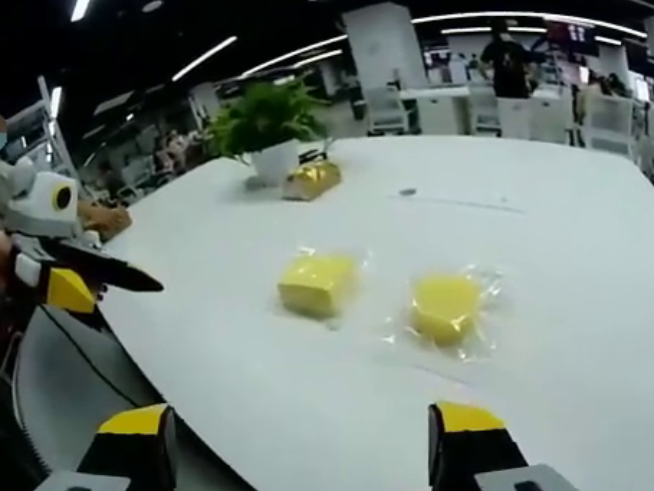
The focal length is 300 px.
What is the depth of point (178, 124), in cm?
473.7
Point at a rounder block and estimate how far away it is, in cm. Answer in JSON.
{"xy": [444, 304], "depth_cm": 28.8}
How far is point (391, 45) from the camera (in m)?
3.98
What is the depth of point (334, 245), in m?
0.53
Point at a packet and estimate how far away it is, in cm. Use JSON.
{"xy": [314, 177], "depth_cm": 73.1}
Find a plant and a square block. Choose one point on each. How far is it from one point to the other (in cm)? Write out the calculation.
Plant: at (270, 115), depth ≈ 78.0 cm
Square block: at (316, 282), depth ≈ 37.6 cm
Difference in the image plane ≈ 47.7 cm
Depth difference = 78.0 - 37.6 = 40.4 cm
Total distance = √(difference in the image plane² + depth difference²) = √(47.7² + 40.4²) = 62.5 cm
